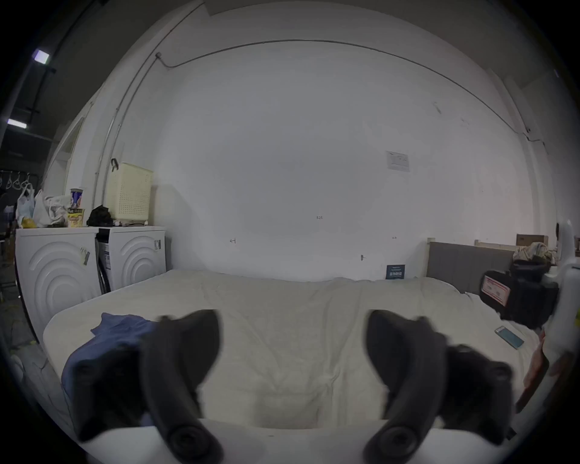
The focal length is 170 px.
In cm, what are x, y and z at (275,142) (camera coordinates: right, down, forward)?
(-11.6, -71.0, 124.1)

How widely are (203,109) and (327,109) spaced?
1195mm

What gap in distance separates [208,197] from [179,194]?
326 millimetres

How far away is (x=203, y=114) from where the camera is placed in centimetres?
128.7

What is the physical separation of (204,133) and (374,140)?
1487 mm

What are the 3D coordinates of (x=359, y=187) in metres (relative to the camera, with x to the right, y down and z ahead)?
(0.518, -0.339, 1.201)

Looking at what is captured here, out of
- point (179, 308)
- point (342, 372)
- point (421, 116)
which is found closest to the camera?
point (342, 372)

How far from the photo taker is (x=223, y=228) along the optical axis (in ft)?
4.191

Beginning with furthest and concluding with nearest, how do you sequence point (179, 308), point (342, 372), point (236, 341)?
1. point (179, 308)
2. point (236, 341)
3. point (342, 372)

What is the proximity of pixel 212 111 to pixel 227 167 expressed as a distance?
0.692m

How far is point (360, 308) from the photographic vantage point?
702mm

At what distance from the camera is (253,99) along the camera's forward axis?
4.092 feet

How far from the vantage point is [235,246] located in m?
1.270

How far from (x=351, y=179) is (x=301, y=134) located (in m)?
0.535

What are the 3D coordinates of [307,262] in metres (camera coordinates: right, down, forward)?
(0.121, 0.221, 1.230)

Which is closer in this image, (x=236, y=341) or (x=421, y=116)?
(x=236, y=341)

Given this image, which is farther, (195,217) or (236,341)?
(195,217)

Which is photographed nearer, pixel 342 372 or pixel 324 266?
pixel 342 372

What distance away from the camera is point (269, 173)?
1.247 meters

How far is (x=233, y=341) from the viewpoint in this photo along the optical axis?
0.449 m

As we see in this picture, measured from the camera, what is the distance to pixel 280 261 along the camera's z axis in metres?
1.245

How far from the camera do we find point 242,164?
126.1cm

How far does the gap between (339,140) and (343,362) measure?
54.89 inches
